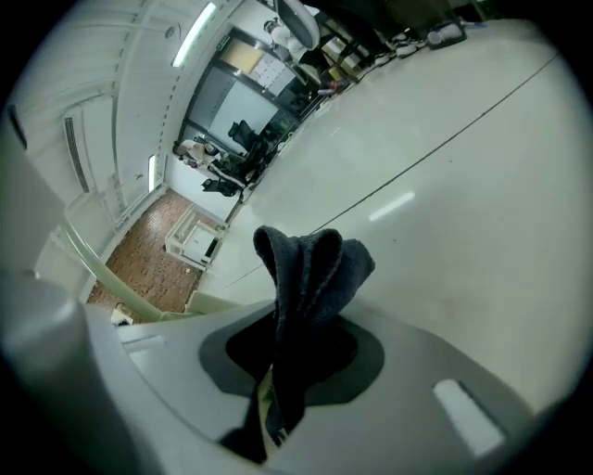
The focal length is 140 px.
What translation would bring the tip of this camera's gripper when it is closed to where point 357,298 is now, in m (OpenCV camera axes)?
(0.058, 0.002, 0.000)

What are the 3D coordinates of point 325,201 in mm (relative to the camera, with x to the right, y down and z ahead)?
(47, -51, 222)

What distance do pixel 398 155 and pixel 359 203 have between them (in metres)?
0.083

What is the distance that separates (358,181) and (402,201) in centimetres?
8.2

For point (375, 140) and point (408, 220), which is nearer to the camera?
point (408, 220)

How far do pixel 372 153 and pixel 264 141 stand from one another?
2803 mm

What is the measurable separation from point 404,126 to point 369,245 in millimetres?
200

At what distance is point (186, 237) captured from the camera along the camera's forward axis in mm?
3195

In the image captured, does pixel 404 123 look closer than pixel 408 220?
No

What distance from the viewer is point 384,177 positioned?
143 mm

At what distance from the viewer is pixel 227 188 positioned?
2.592m

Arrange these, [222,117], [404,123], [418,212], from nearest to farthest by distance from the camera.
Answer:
[418,212]
[404,123]
[222,117]

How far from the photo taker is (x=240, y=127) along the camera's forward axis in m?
2.236

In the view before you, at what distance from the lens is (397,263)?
9.3cm

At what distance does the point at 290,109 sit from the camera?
242.6cm

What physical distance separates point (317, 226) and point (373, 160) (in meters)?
0.130

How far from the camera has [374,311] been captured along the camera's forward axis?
0.088 m

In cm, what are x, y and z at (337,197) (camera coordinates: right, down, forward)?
(6.1, -5.4, 20.3)

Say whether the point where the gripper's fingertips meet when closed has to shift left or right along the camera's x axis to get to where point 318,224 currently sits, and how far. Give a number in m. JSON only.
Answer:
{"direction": "right", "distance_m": 0.038}

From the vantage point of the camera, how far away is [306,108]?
7.701 ft

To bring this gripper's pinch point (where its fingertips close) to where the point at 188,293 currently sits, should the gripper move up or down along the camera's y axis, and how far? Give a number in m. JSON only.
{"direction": "down", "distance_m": 1.482}

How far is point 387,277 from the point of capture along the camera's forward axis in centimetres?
9.3

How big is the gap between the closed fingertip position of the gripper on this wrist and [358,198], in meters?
0.138

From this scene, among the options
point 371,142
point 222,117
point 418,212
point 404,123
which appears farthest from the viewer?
point 222,117

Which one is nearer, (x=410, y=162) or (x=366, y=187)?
(x=410, y=162)

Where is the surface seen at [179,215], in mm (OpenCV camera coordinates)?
(-3670, -533, 3590)

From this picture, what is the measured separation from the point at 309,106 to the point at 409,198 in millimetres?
3386
